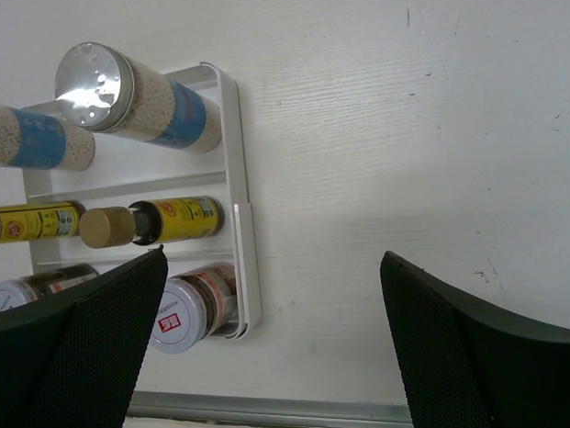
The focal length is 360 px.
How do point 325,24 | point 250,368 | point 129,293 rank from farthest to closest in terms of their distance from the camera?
point 250,368 > point 325,24 > point 129,293

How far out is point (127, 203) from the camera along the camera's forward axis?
419mm

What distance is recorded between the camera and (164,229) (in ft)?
0.953

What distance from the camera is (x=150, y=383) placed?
1.422 feet

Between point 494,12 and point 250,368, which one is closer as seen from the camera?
point 494,12

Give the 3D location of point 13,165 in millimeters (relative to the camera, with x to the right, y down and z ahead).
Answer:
(-266, -47, 350)

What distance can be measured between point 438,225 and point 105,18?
0.434 metres

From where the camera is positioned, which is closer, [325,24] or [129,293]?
[129,293]

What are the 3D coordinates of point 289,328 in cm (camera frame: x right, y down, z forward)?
(0.5, 12.1, 37.8)

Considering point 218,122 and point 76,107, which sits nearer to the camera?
point 76,107

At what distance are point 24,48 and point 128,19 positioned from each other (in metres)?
0.158

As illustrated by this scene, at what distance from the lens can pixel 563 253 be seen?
30.2 cm

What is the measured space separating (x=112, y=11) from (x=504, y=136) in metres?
0.438

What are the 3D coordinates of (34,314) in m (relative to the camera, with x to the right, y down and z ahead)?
(-0.058, 0.023, 0.082)

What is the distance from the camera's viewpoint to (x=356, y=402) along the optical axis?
1.188ft

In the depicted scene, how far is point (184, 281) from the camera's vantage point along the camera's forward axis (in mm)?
300

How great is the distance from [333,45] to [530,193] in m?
0.224

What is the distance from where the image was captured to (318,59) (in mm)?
353

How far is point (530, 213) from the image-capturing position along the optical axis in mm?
308

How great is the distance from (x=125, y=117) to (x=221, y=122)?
4.17 inches

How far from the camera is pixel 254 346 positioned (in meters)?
0.391

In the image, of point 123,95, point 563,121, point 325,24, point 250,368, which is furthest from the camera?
point 250,368

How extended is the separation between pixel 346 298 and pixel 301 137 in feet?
0.549
